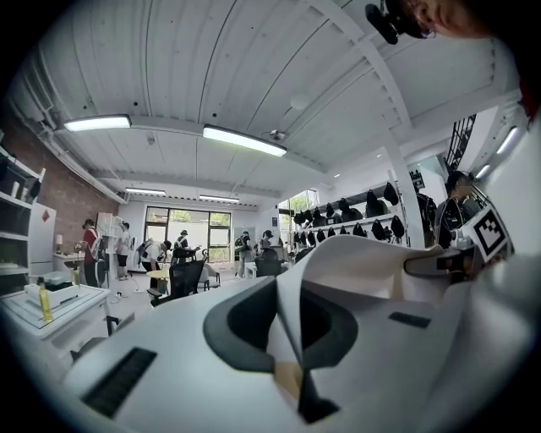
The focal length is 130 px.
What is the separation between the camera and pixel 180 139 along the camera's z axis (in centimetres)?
166.9

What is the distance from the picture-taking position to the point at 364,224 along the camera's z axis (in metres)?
1.600

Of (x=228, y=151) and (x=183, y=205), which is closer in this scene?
(x=228, y=151)

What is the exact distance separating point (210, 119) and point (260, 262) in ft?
6.974

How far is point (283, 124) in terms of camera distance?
1670mm

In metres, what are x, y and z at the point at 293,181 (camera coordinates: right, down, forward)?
(0.591, -0.952, 3.512)

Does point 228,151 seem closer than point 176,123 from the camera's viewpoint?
No

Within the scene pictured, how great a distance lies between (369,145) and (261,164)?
2.188 meters

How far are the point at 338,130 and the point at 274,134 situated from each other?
1157mm

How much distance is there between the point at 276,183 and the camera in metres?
3.638

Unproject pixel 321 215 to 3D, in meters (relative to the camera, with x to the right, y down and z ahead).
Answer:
(0.952, 0.005, 2.395)

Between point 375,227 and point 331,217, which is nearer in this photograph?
point 375,227

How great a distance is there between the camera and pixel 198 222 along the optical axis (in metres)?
3.976

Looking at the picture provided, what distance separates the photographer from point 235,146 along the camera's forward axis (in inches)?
81.41

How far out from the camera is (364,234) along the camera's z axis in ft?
4.956

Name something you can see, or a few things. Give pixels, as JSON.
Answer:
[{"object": "fabric", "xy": [354, 262]}]

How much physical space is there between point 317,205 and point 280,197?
6.872ft

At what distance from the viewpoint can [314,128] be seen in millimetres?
1737
